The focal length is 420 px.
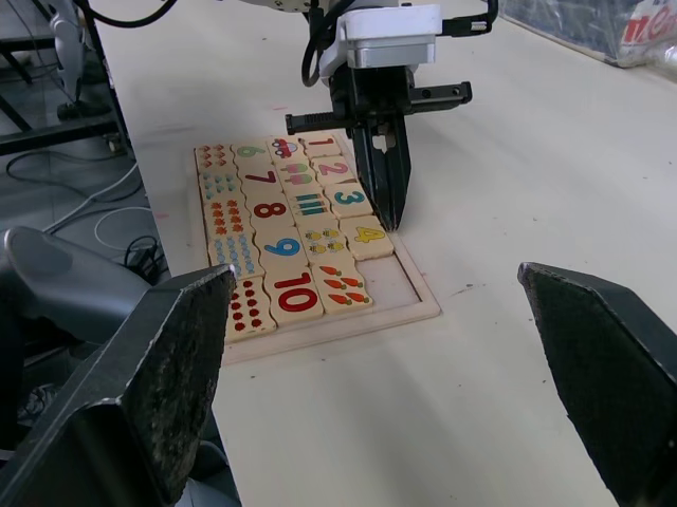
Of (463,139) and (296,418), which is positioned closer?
(296,418)

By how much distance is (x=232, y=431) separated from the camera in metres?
0.179

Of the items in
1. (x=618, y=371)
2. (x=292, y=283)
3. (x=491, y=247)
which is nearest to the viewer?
(x=618, y=371)

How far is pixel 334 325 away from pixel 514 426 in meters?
0.098

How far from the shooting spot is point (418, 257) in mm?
260

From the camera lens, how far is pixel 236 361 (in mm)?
201

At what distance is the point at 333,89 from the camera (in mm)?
272

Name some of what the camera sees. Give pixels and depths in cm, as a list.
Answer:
- puzzle board (427,304): 23.4 cm

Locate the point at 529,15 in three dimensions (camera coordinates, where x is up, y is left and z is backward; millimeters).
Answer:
(343, -276, -586)

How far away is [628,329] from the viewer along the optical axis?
6.5 centimetres

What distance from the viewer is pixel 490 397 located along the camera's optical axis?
0.649ft

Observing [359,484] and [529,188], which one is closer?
[359,484]

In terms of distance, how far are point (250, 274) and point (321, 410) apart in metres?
0.088

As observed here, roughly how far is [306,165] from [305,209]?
0.053 meters

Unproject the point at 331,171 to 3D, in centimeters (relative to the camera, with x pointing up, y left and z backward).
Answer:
(6.1, 0.5, -31.1)

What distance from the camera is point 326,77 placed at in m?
0.273

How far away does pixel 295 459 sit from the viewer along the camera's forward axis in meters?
0.173

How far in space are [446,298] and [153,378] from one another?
20.0 centimetres
